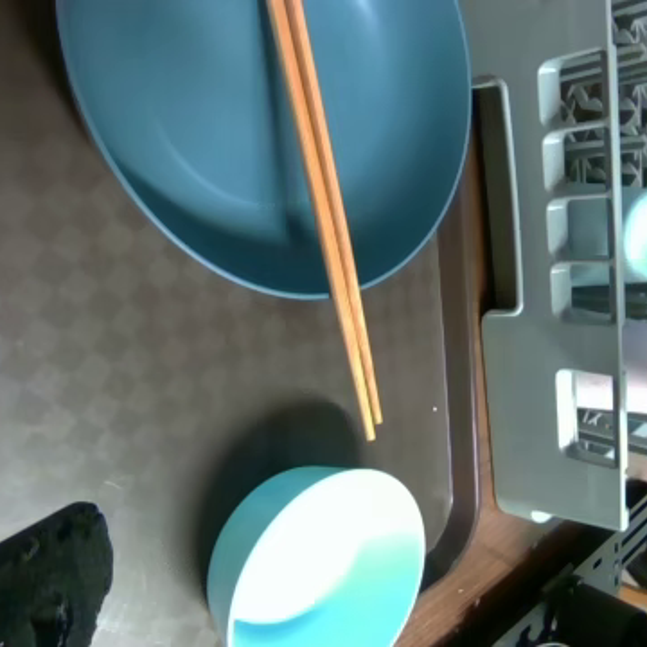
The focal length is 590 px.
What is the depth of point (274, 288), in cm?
24.8
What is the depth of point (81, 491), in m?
0.245
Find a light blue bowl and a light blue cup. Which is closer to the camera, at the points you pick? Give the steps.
Light blue bowl: pixel (169, 60), depth ≈ 25.1 cm
Light blue cup: pixel (319, 554), depth ≈ 33.3 cm
Compare the depths: 25.1 < 33.3
Closer: light blue bowl
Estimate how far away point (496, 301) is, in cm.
41.2
